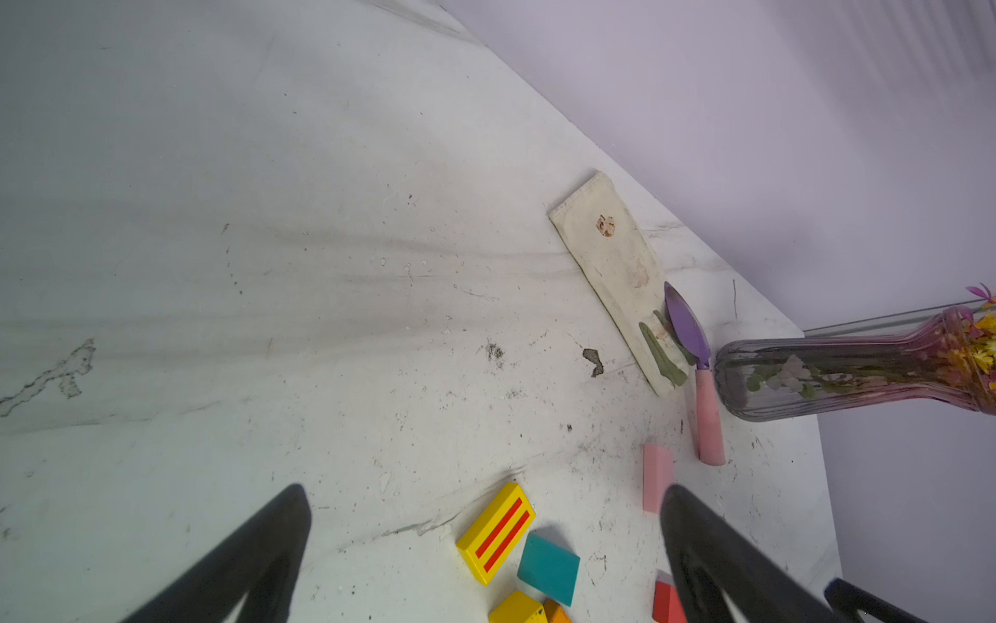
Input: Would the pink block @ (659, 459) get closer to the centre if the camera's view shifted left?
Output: no
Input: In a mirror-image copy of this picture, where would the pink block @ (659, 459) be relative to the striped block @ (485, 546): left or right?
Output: left
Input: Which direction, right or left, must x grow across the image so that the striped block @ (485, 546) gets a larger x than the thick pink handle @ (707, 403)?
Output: left
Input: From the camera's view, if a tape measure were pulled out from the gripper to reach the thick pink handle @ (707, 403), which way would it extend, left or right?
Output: right
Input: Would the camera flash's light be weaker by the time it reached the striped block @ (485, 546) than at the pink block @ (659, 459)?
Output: no
